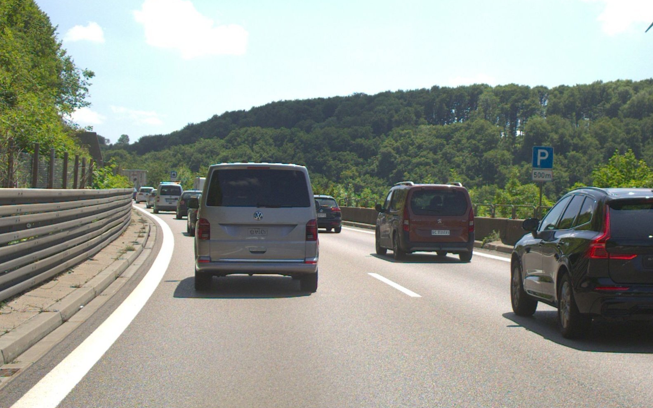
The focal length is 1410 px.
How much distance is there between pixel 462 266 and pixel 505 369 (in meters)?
17.6

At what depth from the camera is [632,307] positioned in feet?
45.0

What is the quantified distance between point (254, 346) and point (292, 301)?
5660mm

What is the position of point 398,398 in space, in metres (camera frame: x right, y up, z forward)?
(0.54, -1.44, 10.54)

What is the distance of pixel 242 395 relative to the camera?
34.8 ft

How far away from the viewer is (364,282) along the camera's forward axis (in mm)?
24130

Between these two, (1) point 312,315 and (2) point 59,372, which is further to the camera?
(1) point 312,315

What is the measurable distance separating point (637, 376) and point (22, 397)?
17.1ft

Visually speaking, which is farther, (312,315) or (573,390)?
(312,315)

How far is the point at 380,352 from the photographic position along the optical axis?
13.5 metres

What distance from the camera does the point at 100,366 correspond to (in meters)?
12.1

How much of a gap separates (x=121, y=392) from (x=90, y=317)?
631 cm

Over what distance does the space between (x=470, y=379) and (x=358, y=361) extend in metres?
1.61

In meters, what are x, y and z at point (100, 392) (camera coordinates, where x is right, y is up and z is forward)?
(-1.69, -1.40, 10.55)

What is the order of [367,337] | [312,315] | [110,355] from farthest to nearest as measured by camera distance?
[312,315], [367,337], [110,355]

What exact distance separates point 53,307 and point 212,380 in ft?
19.0

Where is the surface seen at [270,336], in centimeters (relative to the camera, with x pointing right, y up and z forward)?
(-59, -138, 1486)

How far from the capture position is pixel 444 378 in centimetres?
1178

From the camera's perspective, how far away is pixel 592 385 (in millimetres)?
11351

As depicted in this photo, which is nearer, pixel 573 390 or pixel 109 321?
pixel 573 390

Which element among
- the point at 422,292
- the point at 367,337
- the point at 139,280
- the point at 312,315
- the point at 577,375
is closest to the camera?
the point at 577,375

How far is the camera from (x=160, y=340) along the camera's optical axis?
14268 mm

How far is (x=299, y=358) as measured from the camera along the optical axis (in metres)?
12.9
